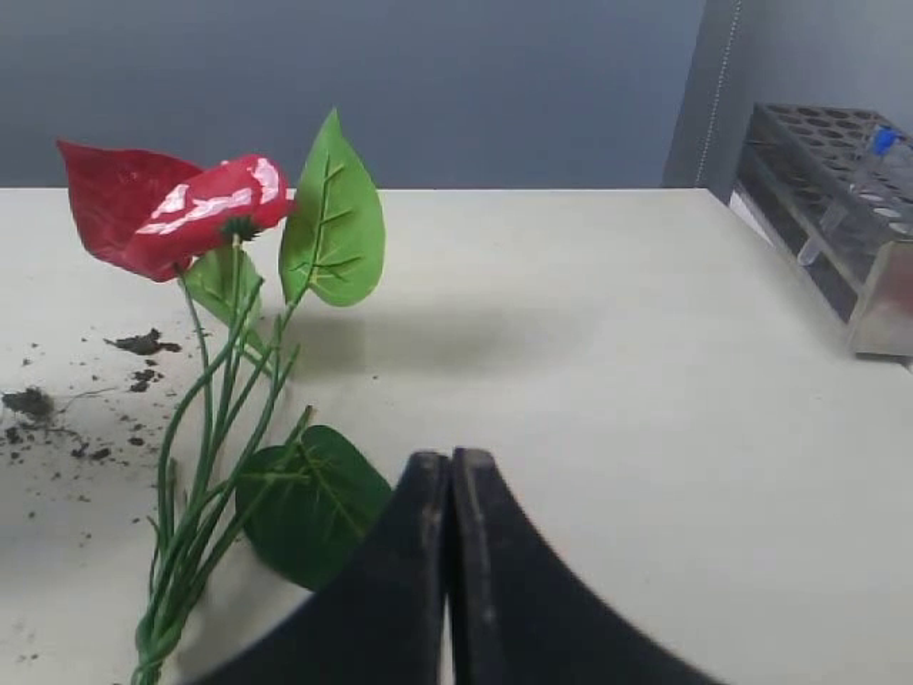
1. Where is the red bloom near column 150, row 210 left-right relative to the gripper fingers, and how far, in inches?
7.4 inches left
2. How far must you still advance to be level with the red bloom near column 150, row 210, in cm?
About 34.5 centimetres
